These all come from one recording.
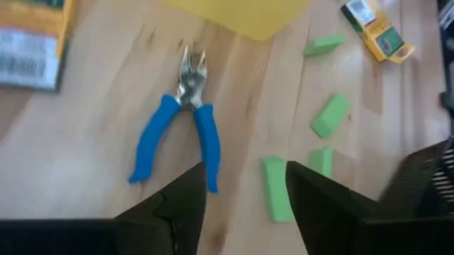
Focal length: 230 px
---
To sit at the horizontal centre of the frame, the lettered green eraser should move left.
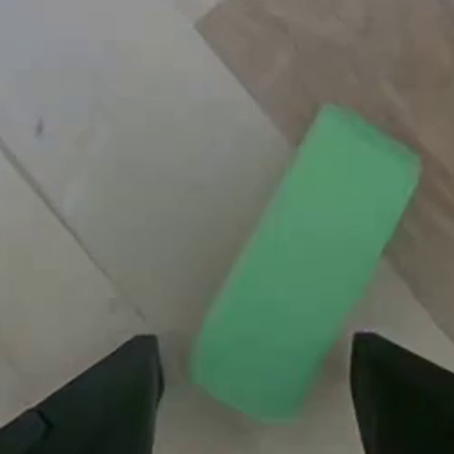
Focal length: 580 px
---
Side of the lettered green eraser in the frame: right.
